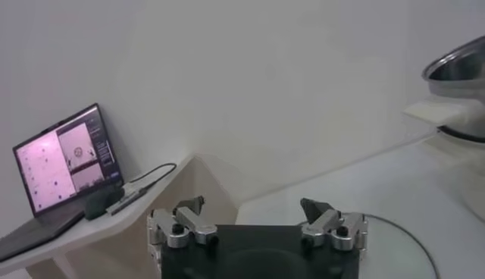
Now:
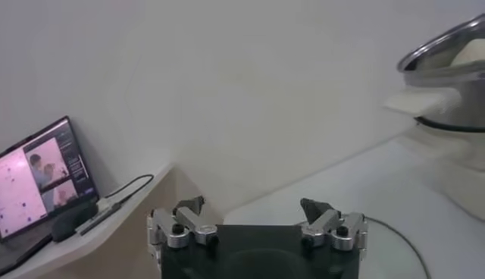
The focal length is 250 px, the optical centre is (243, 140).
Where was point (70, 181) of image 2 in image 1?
[97, 164]
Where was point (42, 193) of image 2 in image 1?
[72, 174]
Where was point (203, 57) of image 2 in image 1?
[228, 53]
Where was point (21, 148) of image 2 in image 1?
[54, 131]
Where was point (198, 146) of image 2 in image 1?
[219, 139]
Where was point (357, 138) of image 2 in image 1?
[375, 140]
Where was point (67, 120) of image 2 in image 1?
[96, 107]
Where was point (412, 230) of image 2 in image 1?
[425, 234]
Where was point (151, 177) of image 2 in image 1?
[174, 165]
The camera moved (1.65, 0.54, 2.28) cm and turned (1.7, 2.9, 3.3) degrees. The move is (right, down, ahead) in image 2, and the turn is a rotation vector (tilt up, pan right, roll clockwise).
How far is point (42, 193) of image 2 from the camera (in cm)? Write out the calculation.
Same point in image 1: (72, 174)
Lens distortion: small
Corrected for the turn = (72, 174) rotated by (-1.7, -2.9, -3.3) degrees = (54, 194)
Shift in x = 54 − 42 = 12 px
Pixels from centre = 54 − 243 = -189 px
Depth = (focal length × move right − pixels from centre × move ahead) / shift = (250 × 1.65 − (-189) × 2.28) / 12 = (412.5 − (-430.92)) / 12 = 843.42 / 12 = 70.3 cm
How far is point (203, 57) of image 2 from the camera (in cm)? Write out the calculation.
Same point in image 1: (228, 53)
Lens distortion: small
Corrected for the turn = (228, 53) rotated by (-1.7, -2.9, -3.3) degrees = (211, 62)
Shift in x = 211 − 203 = 8 px, too small to triangulate
Depth by eye ≈ 61.9 cm
